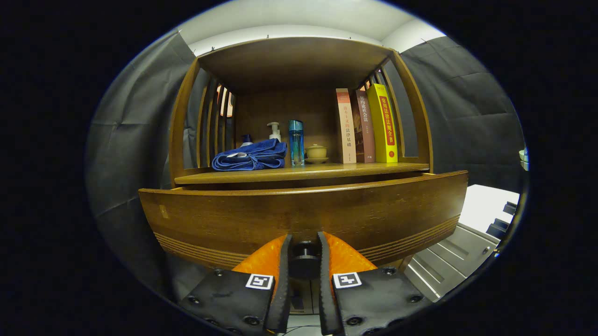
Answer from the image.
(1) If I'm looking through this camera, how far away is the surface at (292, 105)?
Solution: 61.2 centimeters.
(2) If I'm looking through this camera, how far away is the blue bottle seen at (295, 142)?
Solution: 56.7 centimeters.
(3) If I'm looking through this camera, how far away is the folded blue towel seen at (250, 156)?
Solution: 35.2 centimeters.
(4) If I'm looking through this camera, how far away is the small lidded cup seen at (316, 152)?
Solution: 54.8 centimeters.
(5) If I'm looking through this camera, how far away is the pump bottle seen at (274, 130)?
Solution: 58.7 centimeters.
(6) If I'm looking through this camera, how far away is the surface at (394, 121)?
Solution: 37.0 centimeters.
